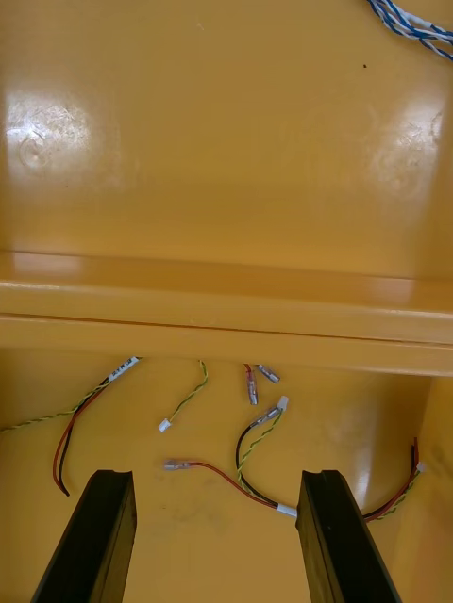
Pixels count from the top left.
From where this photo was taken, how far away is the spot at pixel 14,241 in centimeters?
22.3 cm
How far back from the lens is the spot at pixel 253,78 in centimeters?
20.0 cm
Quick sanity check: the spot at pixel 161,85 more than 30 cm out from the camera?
No
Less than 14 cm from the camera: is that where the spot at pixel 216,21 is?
No
